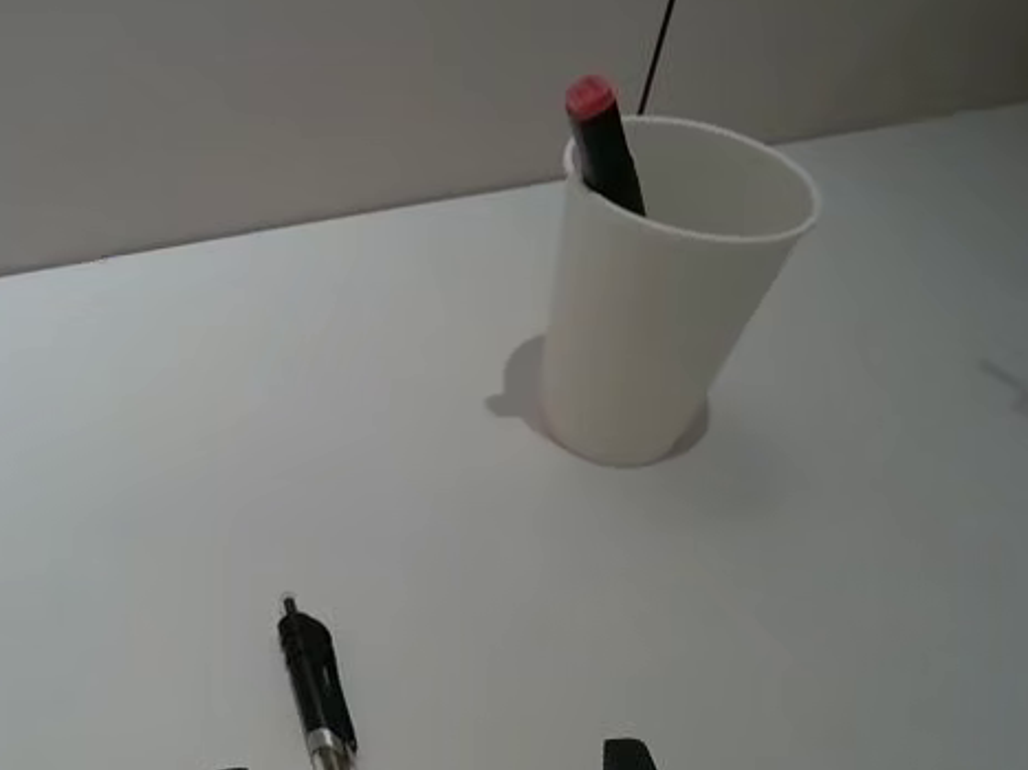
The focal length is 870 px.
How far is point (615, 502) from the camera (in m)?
0.35
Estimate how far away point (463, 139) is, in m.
0.48
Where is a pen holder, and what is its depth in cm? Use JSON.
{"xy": [657, 295], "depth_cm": 29.4}
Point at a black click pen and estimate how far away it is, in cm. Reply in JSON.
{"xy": [309, 652], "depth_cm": 28.5}
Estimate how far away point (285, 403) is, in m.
0.37
